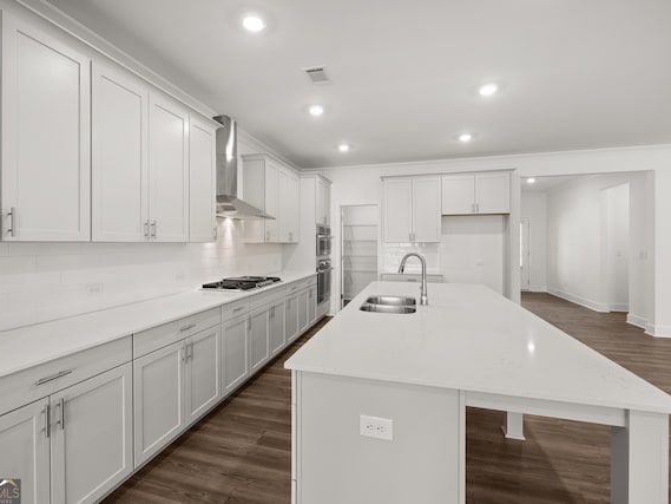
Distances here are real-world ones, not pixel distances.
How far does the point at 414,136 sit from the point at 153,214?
3.25 metres

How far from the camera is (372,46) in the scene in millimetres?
2284

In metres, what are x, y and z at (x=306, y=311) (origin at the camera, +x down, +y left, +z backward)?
(0.83, 0.42, -4.62)

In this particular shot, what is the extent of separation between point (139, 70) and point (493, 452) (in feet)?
12.2

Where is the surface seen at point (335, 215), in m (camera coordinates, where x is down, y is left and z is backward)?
(-0.66, 0.01, -5.91)

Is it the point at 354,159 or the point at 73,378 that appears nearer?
the point at 73,378

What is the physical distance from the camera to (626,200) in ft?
20.7

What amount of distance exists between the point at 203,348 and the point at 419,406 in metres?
1.69

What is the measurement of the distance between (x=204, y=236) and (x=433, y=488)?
2400mm

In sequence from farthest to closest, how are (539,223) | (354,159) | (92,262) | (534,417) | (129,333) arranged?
(539,223) > (354,159) > (534,417) > (92,262) > (129,333)

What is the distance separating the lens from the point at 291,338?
412cm

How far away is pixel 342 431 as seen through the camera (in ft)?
4.08

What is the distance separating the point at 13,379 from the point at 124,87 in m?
1.69

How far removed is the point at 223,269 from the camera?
3637mm

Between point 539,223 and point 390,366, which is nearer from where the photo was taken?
point 390,366

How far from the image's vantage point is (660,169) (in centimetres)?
487

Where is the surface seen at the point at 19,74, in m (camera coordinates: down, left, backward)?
(-0.79, 1.42, -1.42)

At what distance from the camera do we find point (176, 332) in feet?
6.69

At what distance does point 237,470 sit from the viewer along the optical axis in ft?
6.41

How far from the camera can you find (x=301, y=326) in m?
4.46

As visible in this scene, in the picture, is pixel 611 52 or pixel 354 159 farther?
pixel 354 159

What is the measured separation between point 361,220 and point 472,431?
402 cm

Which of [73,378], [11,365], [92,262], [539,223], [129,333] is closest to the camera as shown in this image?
[11,365]
